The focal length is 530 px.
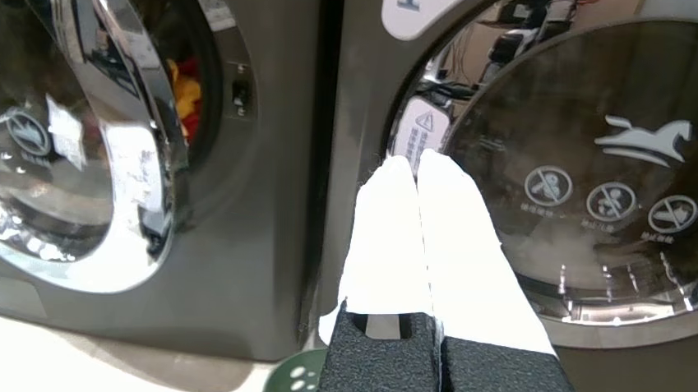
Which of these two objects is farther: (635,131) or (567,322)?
(567,322)

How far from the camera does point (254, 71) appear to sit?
670 millimetres

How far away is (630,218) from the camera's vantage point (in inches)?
26.21

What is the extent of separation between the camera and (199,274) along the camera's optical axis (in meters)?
0.937

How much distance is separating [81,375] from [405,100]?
35.40 inches

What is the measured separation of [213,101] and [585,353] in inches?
27.57

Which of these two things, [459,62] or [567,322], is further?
[567,322]

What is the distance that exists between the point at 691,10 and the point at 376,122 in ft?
1.134

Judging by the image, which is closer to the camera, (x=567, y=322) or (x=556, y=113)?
(x=556, y=113)

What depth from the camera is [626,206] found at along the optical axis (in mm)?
656

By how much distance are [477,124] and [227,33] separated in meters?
0.337

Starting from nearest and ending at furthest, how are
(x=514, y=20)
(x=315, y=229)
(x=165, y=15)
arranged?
(x=514, y=20) → (x=165, y=15) → (x=315, y=229)

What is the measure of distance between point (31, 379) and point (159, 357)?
23.8 centimetres

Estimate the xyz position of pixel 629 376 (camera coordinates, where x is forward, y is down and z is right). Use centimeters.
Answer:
(89.1, 30.5, 47.1)

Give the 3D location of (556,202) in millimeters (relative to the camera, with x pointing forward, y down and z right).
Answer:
(673, 8, 260)

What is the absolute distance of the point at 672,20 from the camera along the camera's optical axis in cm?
50.8

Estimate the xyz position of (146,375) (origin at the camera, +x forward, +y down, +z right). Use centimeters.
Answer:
(110.8, 36.3, -41.3)

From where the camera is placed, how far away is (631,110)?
1.895 ft

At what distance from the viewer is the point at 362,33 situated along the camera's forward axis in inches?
23.48

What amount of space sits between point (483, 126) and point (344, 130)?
0.181m

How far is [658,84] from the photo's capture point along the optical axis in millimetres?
555

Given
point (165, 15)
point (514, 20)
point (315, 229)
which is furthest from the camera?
point (315, 229)

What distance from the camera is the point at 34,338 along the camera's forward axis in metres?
1.154
